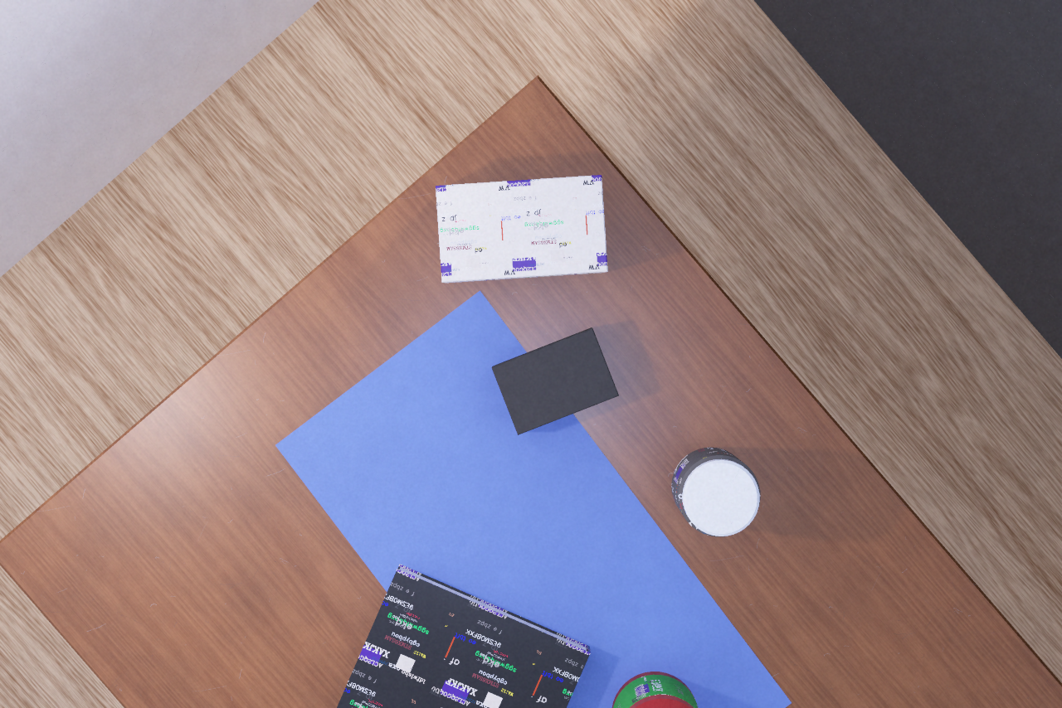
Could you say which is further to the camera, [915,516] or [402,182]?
[402,182]

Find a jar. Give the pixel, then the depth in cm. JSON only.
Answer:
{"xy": [715, 492], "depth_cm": 159.5}

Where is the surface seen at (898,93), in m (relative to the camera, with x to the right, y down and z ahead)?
(0.372, -0.264, 2.209)

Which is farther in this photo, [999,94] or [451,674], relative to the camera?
[999,94]

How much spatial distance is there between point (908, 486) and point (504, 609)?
0.939 meters

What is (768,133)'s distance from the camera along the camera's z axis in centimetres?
251.7

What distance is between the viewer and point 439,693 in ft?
5.507

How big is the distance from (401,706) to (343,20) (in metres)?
1.069

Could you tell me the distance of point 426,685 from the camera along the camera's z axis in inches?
66.08

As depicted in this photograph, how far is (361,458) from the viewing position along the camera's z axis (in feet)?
5.597

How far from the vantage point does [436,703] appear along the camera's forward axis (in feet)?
5.508

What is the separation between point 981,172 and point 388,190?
2.336 ft

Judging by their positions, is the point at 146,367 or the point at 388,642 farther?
the point at 146,367

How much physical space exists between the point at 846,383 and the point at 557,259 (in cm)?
96.4

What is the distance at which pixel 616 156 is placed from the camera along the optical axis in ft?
8.261

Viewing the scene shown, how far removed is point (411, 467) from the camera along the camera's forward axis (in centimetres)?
170.6

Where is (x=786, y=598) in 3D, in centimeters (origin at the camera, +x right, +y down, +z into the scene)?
(20.0, 19.1, 170.9)

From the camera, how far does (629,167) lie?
2.518 m
